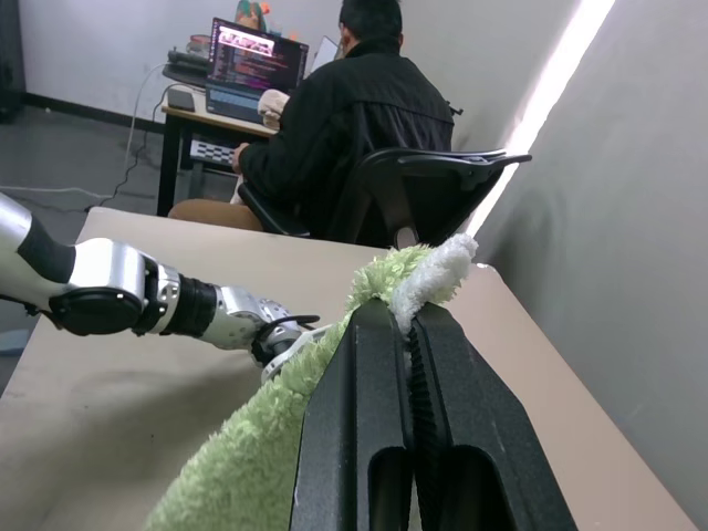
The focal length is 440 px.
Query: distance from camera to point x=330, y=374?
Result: 2.8 inches
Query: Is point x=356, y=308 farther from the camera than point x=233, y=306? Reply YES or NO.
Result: NO
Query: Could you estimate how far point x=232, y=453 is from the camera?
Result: 4.0 inches
